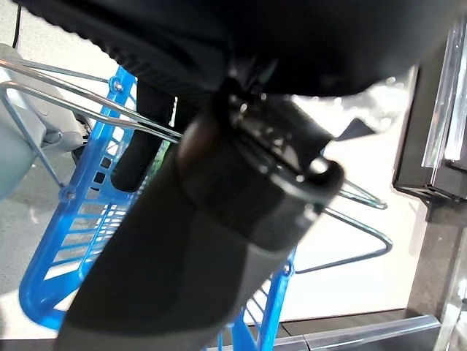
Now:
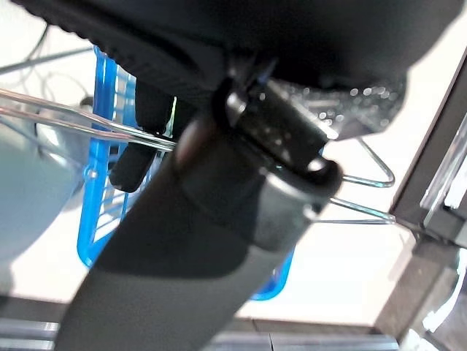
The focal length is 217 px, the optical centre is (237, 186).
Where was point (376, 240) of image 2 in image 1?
[387, 214]
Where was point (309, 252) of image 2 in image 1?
[322, 240]
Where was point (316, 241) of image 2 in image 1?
[327, 227]
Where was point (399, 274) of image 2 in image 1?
[420, 247]
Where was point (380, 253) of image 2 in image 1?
[395, 228]
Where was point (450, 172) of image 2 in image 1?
[442, 127]
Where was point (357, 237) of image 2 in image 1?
[368, 214]
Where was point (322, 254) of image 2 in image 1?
[336, 240]
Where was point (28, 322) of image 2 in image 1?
out of view
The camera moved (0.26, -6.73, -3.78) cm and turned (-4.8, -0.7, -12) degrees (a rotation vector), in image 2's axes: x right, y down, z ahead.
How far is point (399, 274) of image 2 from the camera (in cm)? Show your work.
In image 1: (420, 247)
Lens distortion: small
With the camera's turn undone = (420, 247) rotated by (4.8, 0.7, 12) degrees = (405, 264)
Disparity in y = 264 - 274 = -10 px
Pixels from centre = 264 - 186 = 78 px
Depth = (focal length · move down - pixels from centre · move ahead) / disparity = (217 · (-6.73) - 78 · (-3.78)) / (-10) = (-1460.41 - (-294.84)) / (-10) = -1165.57 / (-10) = 116.6 cm
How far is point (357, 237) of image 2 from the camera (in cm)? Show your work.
In image 1: (368, 214)
Lens distortion: small
With the camera's turn undone = (368, 214) rotated by (4.8, 0.7, 12) degrees = (363, 223)
Disparity in y = 223 - 237 = -14 px
Pixels from centre = 223 - 186 = 37 px
Depth = (focal length · move down - pixels from centre · move ahead) / disparity = (217 · (-6.73) - 37 · (-3.78)) / (-14) = (-1460.41 - (-139.86)) / (-14) = -1320.55 / (-14) = 94.3 cm
